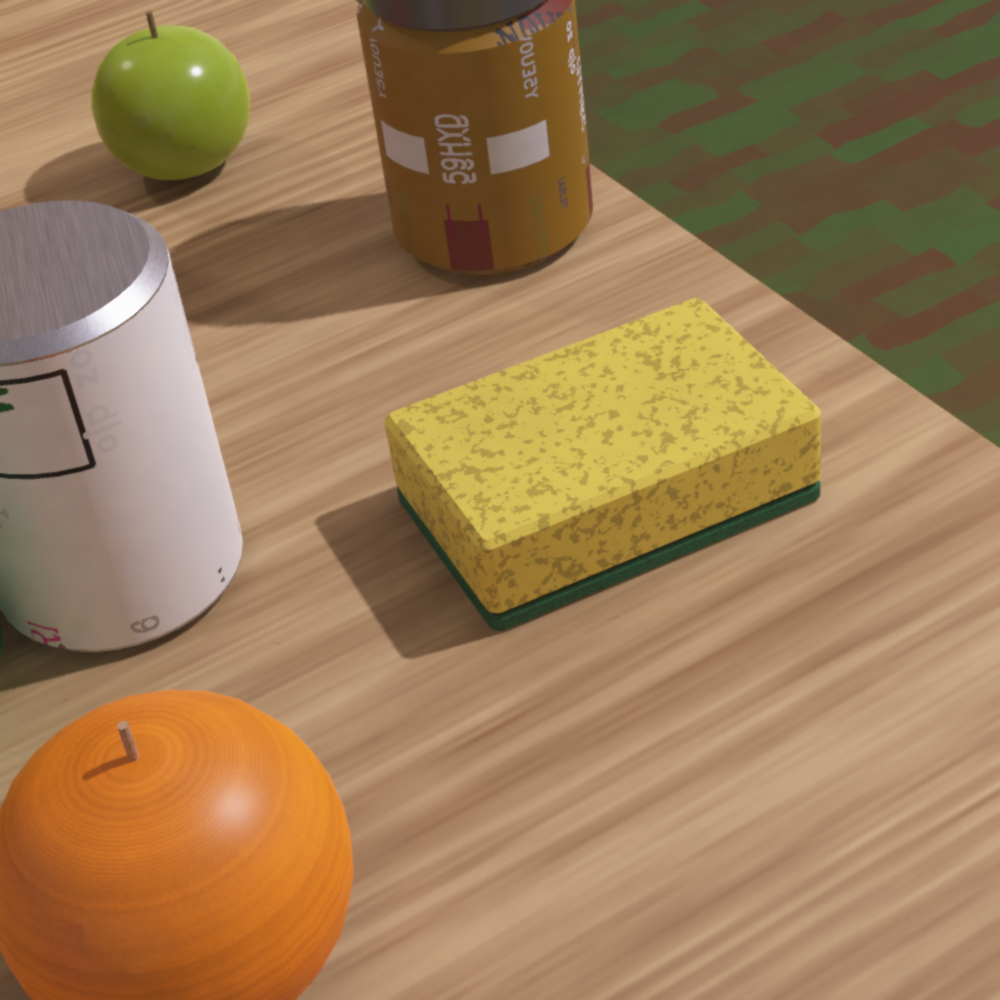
**Question:** quick q: the can located at (103, 437) under 200 mm from the cam?
**Answer:** nope

**Question:** From the camera, how far is the spot at (459, 559) (millimetres)?
**Answer:** 543

**Question:** Farther one, the spot at (70, 842) or the spot at (473, 588)?
**Answer:** spot at (473, 588)

**Question:** is the sponge located at (603, 460) further away than 1000 mm from cam
**Answer:** nope

**Question:** Is the spot at (707, 627) nearer to the point the photo was taken from than the spot at (216, 926)?
**Answer:** nope

**Question:** is the camera less than 1000 mm away from the spot at (165, 72)
**Answer:** yep

**Question:** What's the camera's distance to the spot at (311, 624) (millimetres)?
**Answer:** 550

